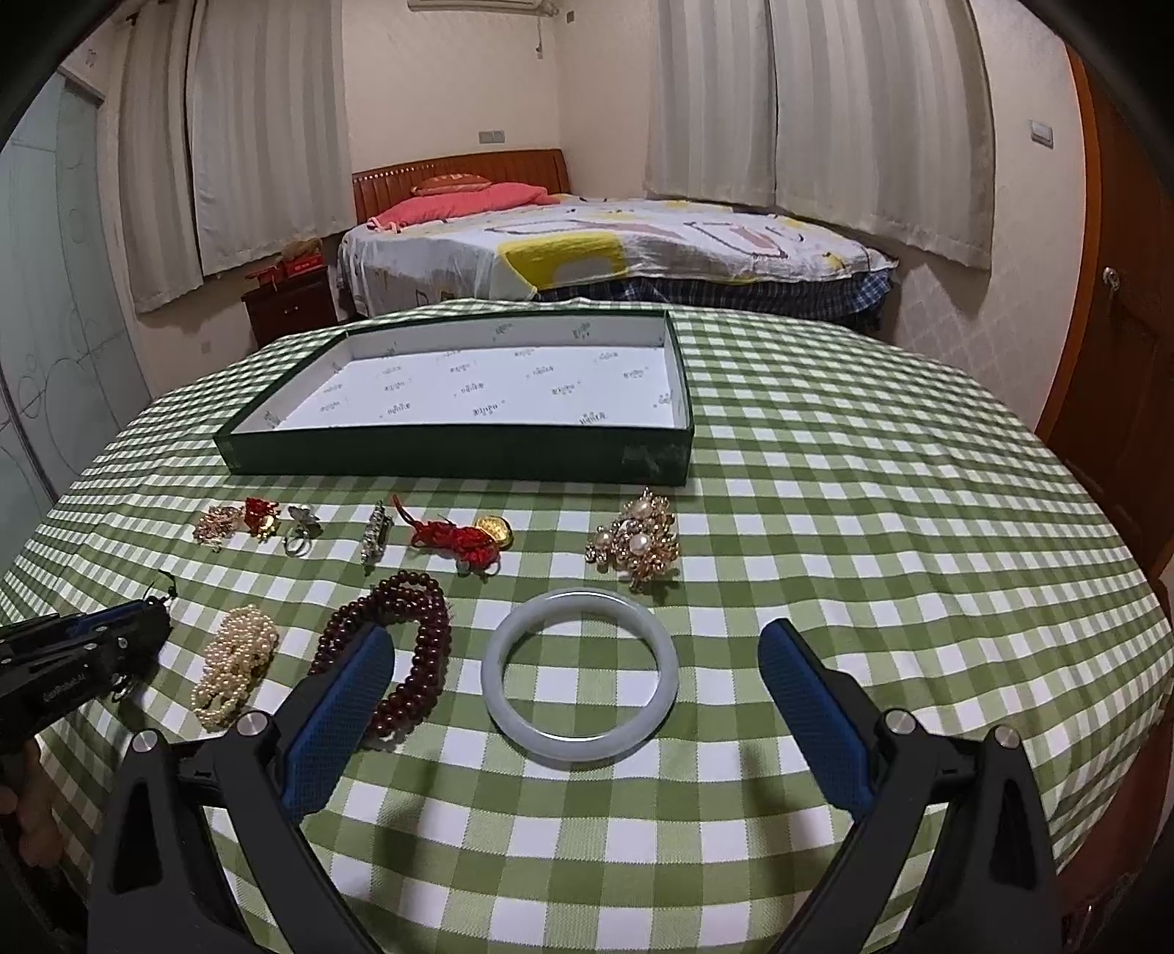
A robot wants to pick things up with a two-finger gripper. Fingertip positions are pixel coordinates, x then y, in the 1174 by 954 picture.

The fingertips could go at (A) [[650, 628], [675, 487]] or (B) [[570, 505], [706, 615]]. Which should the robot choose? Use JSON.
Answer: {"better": "B", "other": "blocked"}

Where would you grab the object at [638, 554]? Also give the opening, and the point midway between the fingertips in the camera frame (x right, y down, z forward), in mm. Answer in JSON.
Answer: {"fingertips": [[600, 574], [682, 514]], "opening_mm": 53, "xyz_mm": [32, 17, 196]}

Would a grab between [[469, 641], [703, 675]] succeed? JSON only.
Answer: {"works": true}

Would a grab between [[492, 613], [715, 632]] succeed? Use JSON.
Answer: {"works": false, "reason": "slips"}

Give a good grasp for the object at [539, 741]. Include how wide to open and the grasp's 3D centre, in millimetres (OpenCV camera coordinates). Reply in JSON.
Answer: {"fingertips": [[471, 655], [695, 685]], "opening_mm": 82, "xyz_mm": [3, 60, 151]}

